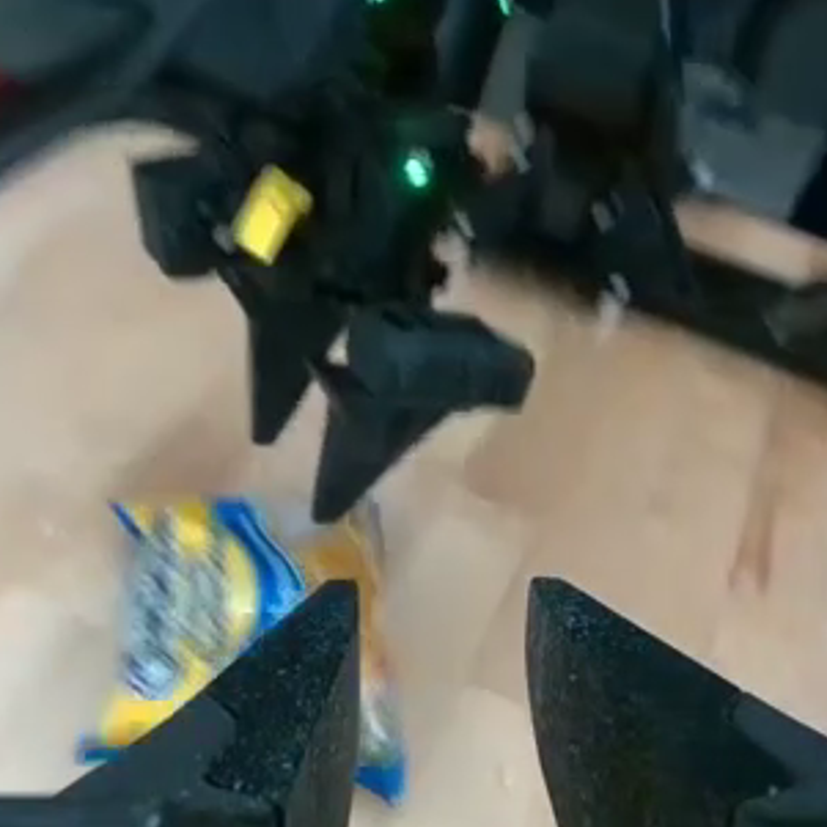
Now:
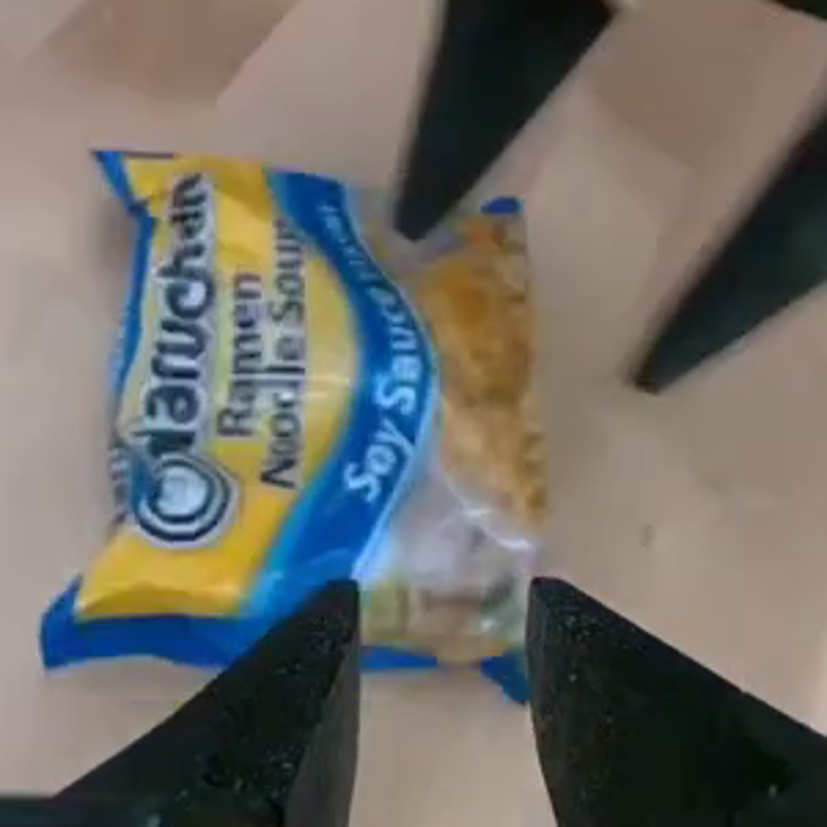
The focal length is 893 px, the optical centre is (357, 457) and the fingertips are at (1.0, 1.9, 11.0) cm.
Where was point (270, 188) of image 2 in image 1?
[208, 509]
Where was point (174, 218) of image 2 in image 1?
[154, 533]
